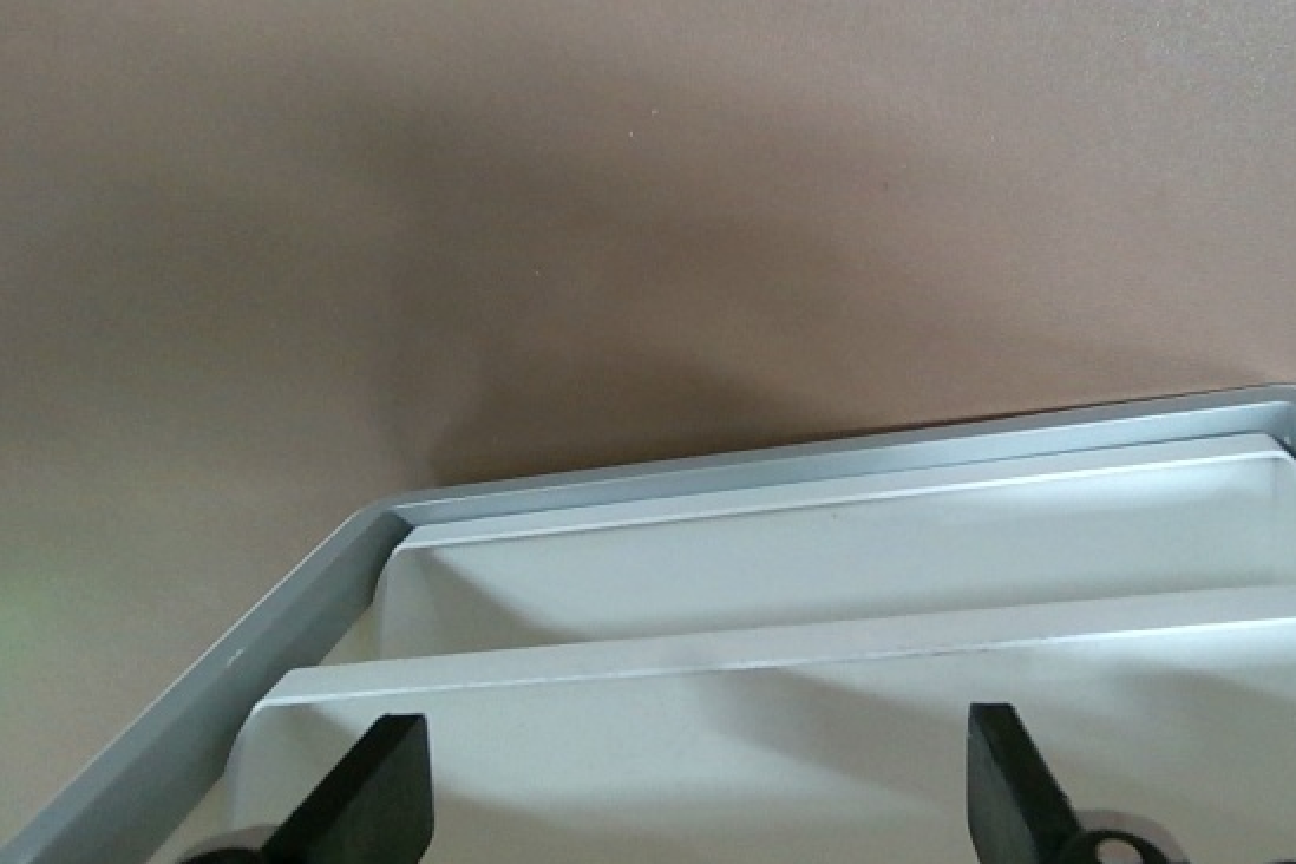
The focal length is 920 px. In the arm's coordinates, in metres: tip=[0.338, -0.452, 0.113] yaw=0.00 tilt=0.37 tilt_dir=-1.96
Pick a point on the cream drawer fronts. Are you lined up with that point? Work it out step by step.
Cream drawer fronts: pixel (851, 671)
Where the gripper would land: (776, 455)
Error right in the image ≈ 0.025 m
Error up in the image ≈ -0.007 m
Image right, in the arm's axes = (cos(yaw), sin(yaw)) = (cos(0.00), sin(0.00)) = (1.000, 0.000)
Image up, in the arm's axes = (-sin(yaw), cos(yaw)) = (0.000, 1.000)
Move = error right × image right + error up × image up = 0.025 × (1.000, 0.000) + (-0.007) × (0.000, 1.000) = (0.025, -0.007) m
Target = tip + move = (0.338, -0.452) + (0.025, -0.007) = (0.363, -0.459) m
Distance to move = √(0.025² + (-0.007)²) = 0.026 m
Lined up (within 0.02 m)? 0.026 ≥ 0.02, so no
